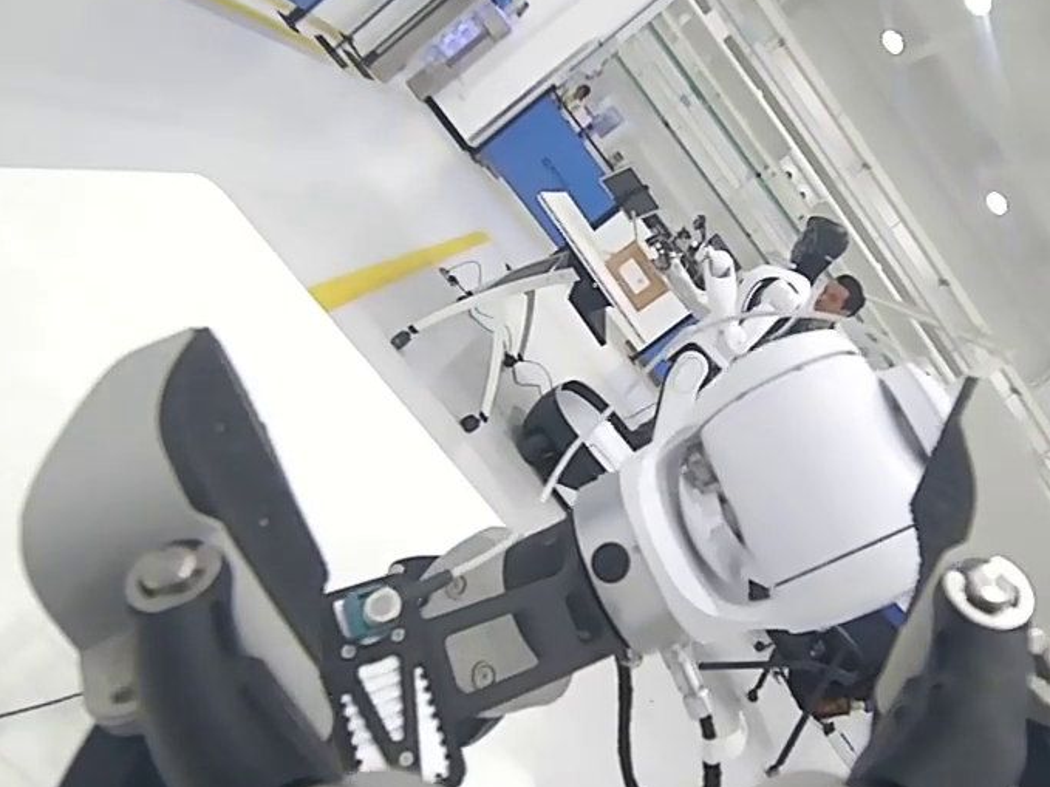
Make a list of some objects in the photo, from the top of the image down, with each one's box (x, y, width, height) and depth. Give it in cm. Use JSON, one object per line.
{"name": "blue partition panel", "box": [476, 93, 139, 151], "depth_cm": 542.6}
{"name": "white desk", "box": [391, 192, 300, 239], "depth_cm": 411.8}
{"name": "brown cardboard box", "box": [606, 241, 62, 70], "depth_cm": 275.5}
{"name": "black office chair", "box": [516, 380, 137, 110], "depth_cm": 277.2}

